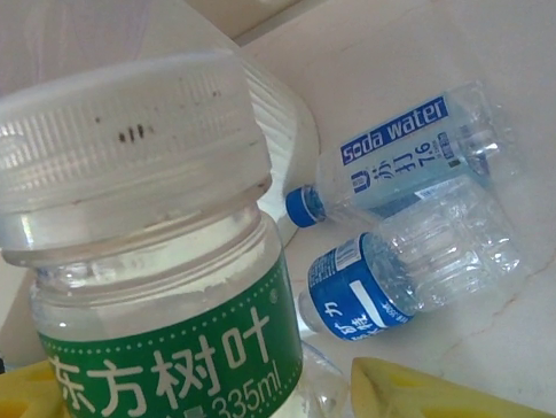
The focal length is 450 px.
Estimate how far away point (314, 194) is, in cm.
35.1
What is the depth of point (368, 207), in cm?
31.0
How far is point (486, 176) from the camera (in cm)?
27.7
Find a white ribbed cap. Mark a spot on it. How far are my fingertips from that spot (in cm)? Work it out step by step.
Where the fingertips would meet: at (227, 377), depth ~ 9.4 cm
White ribbed cap: at (112, 152), depth ~ 5.8 cm
Ahead = object depth - fingertip depth = 5.8 - 9.4 = -3.6 cm
Right of the fingertips ~ -1.5 cm
Down from the fingertips ~ -4.2 cm
Total distance = sqrt(ahead**2 + right**2 + down**2) = sqrt((-3.6)**2 + (-1.5)**2 + (-4.2)**2) = 5.7 cm
